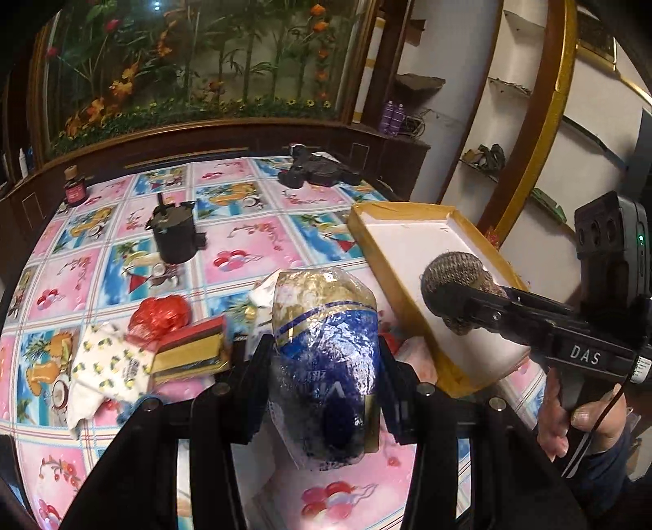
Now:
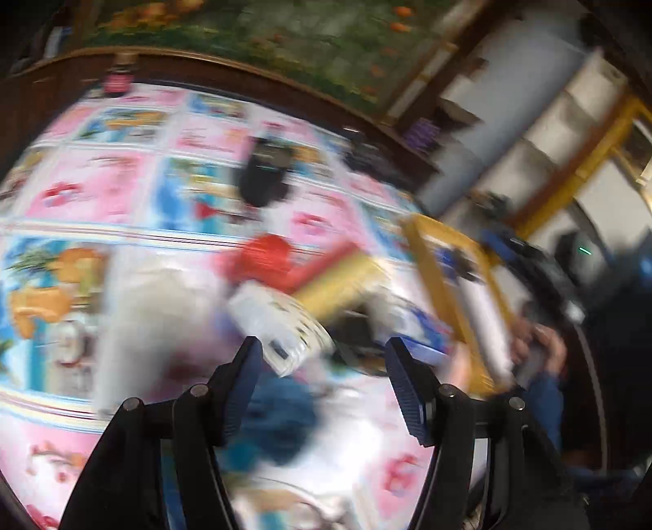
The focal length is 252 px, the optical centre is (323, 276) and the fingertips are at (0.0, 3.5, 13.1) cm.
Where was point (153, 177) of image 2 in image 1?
[102, 267]
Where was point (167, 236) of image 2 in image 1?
[109, 310]
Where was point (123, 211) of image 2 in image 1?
[83, 300]
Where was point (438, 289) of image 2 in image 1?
[388, 278]
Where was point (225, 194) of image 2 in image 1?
[152, 261]
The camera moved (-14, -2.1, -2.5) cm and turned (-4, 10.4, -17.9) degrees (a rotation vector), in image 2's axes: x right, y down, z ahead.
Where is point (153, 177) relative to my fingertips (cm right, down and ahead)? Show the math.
Same point in image 1: (102, 267)
Lens distortion: too large to triangulate
Estimated depth ≈ 20.7 cm
Right of the camera ≈ -18.1 cm
Down from the camera ≈ -10.4 cm
From the fingertips = (right, down, depth) − fingertips = (-18.1, -10.4, 20.7) − (0.0, 3.5, 13.1) = (-18.1, -13.9, 7.6) cm
Is that point where the fingertips would close? no
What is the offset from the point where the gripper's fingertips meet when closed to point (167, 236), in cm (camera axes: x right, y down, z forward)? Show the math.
Same point in image 1: (109, 310)
Lens distortion: too large to triangulate
Estimated depth ≈ 18.4 cm
Right of the camera ≈ -13.4 cm
Down from the camera ≈ -3.4 cm
From the fingertips = (right, down, depth) − fingertips = (-13.4, -3.4, 18.4) − (0.0, 3.5, 13.1) = (-13.4, -6.9, 5.3) cm
Is that point where the fingertips would close? no
